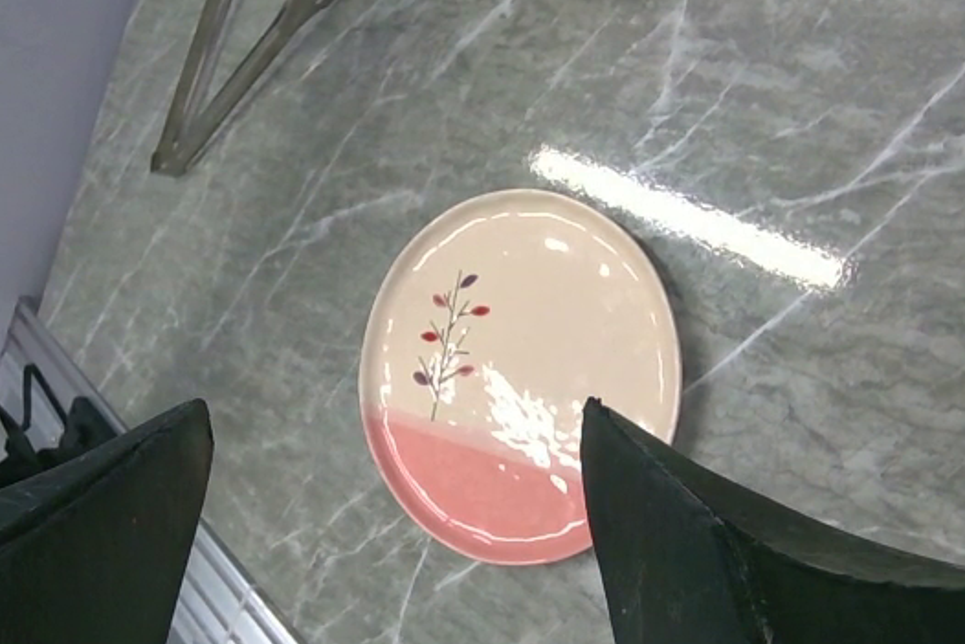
**How far forward of the tool tip is the plate located at 520,307, along the tool axis (inches)? Reply in plain English.**
About 8 inches.

**The plate located at 520,307, left of the hand or right of it? Reply in plain English.**
Hmm, right.

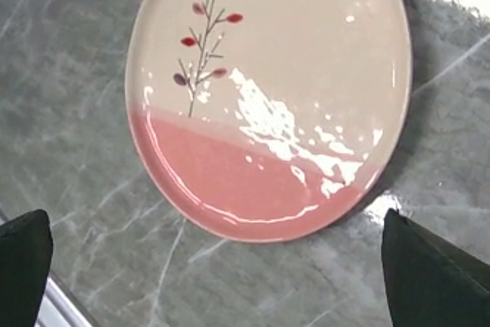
**How far forward of the tool tip is the plate located at 270,77, along the tool axis (inches)? Reply in plain English.**
About 7 inches.

**The plate located at 270,77, left of the hand or right of it? Reply in plain English.**
Hmm, right.

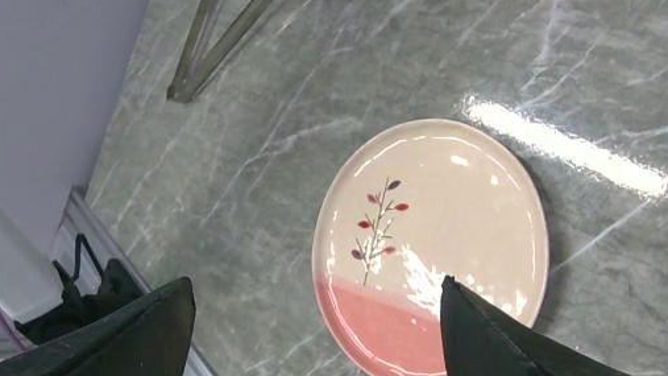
**How far forward of the tool tip is the plate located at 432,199, along the tool axis (inches)? Reply in plain English.**
About 8 inches.

**The plate, left of the hand or right of it? Reply in plain English.**
Hmm, right.

